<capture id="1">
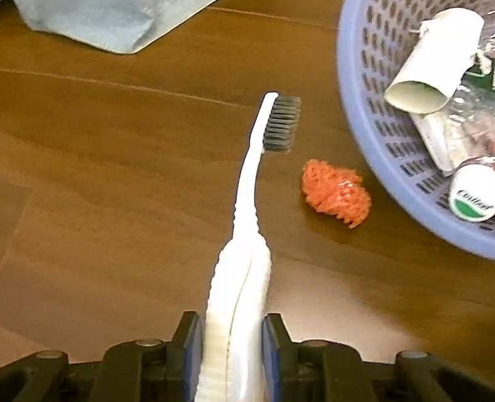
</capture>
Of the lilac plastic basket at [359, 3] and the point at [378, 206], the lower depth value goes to the lilac plastic basket at [359, 3].
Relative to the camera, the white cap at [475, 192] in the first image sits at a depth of 26 cm.
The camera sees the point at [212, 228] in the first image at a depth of 39 cm.
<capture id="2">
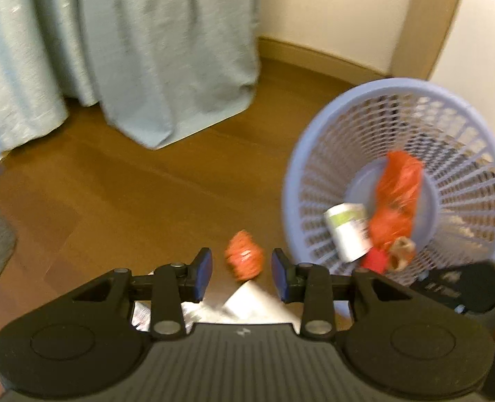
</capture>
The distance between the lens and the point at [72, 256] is 35 cm.
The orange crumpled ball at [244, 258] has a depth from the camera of 34 cm.
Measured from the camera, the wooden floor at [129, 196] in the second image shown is 42 cm away.
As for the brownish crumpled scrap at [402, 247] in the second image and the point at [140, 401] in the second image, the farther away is the brownish crumpled scrap at [402, 247] in the second image.
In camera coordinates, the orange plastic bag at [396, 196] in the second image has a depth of 29 cm.
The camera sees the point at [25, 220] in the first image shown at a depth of 42 cm.
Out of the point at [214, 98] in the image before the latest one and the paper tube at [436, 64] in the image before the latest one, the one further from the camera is the point at [214, 98] in the image before the latest one.
